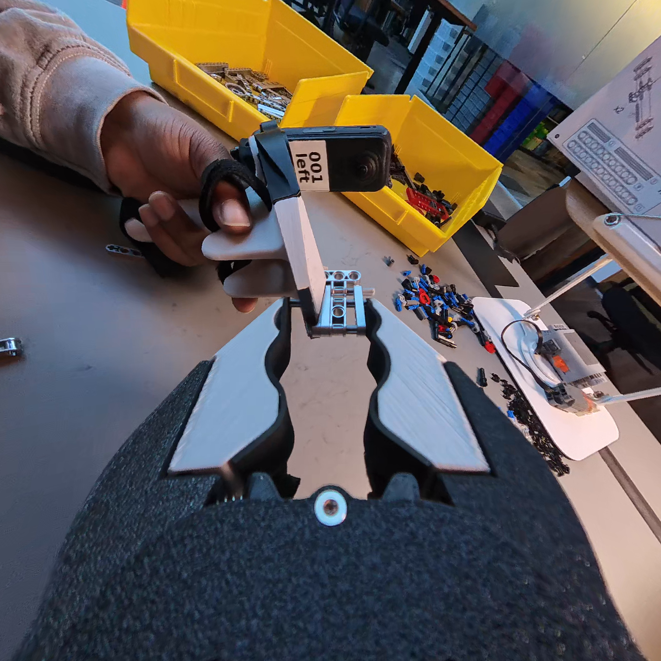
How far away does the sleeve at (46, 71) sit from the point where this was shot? Around 159 mm.
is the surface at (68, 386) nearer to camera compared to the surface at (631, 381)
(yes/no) Yes.
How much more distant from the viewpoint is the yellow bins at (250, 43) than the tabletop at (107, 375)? Around 303 mm.
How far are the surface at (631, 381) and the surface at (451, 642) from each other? Around 3121 mm.
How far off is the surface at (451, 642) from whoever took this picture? Around 38 mm.
